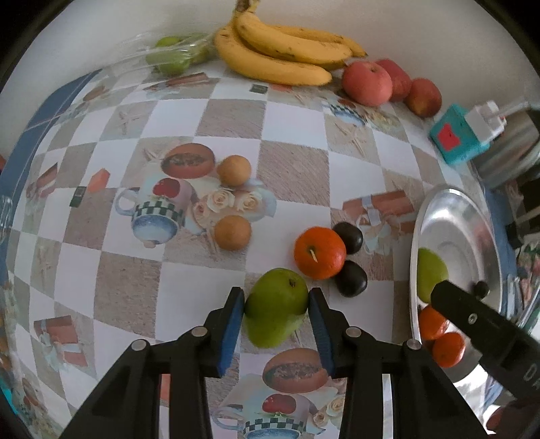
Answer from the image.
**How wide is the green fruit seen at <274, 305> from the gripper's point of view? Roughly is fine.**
4 centimetres.

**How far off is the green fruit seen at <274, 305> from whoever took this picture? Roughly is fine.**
11 centimetres.

